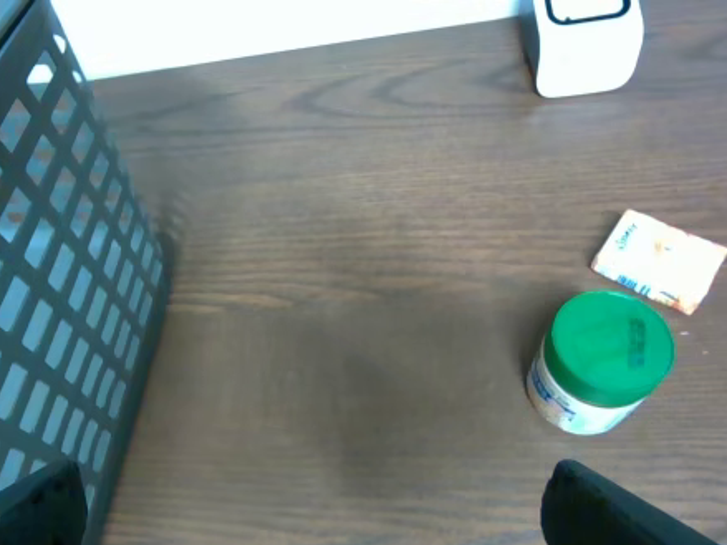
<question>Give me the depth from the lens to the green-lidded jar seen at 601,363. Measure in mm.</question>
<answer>303 millimetres</answer>
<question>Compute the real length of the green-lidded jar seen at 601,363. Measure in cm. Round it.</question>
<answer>10 centimetres</answer>
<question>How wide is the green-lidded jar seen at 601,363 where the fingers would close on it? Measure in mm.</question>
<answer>64 millimetres</answer>
